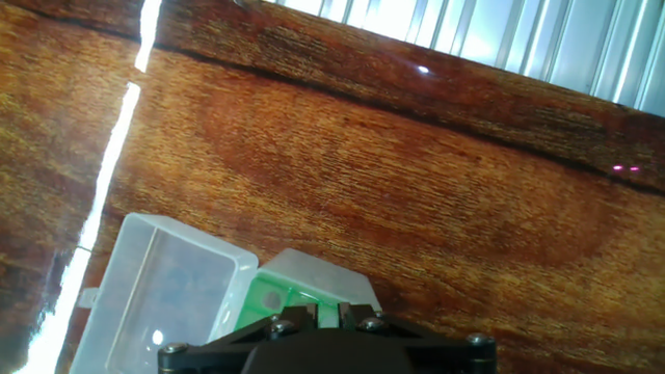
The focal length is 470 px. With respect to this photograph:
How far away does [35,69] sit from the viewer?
0.415 meters

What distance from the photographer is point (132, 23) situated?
413 millimetres

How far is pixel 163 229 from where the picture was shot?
385 millimetres

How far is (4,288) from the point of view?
419 mm

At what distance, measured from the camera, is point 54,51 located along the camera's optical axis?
415 mm

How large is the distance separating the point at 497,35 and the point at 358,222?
201mm

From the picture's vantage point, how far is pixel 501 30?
40.7cm

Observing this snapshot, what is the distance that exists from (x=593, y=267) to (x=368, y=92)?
24.5cm

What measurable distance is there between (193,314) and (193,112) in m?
0.172

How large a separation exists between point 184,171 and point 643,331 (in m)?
0.420

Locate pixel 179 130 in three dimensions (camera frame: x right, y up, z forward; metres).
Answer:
(-0.137, 0.046, 0.413)

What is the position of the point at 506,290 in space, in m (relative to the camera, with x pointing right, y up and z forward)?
(0.147, -0.093, 0.406)

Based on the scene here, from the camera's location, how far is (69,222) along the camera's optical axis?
0.417 m

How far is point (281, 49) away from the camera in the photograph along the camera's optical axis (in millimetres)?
411

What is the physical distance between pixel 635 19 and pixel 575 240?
0.198 metres

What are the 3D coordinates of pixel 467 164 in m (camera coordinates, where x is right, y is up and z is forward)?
(0.114, 0.016, 0.407)

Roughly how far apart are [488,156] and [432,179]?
0.170 ft

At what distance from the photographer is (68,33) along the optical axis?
414 mm
